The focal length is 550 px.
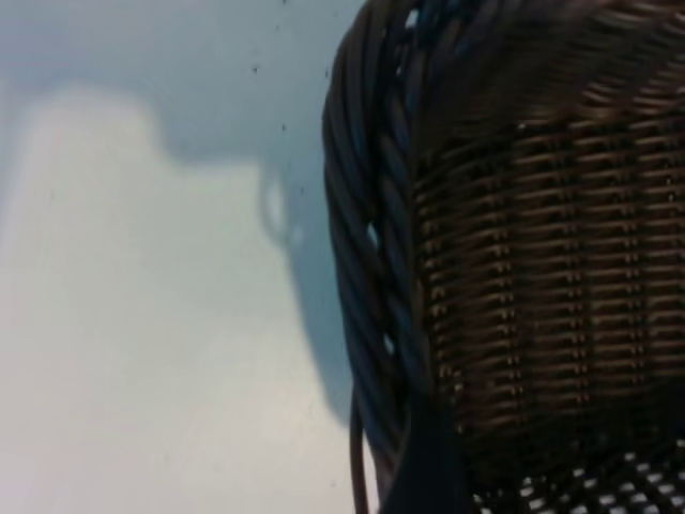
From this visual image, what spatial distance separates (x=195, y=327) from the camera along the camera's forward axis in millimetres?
188

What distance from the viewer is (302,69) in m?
0.178

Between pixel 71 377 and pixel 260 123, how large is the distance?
0.104m

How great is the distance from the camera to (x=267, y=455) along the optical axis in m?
0.201

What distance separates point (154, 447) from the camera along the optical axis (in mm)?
193

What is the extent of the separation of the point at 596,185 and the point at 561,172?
1.4 cm

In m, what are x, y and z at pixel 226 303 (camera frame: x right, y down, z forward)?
(-0.042, 0.020, 0.188)

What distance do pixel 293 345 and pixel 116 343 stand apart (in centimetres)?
5.9

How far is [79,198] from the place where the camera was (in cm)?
17.4

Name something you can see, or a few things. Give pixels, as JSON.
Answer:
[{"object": "basket", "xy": [514, 268]}]

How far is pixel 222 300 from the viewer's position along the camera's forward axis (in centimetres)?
18.8

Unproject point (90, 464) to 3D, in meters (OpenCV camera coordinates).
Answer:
(-0.088, 0.075, 0.191)

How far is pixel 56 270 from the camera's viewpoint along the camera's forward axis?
0.578 ft

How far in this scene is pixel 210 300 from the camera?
18.7cm
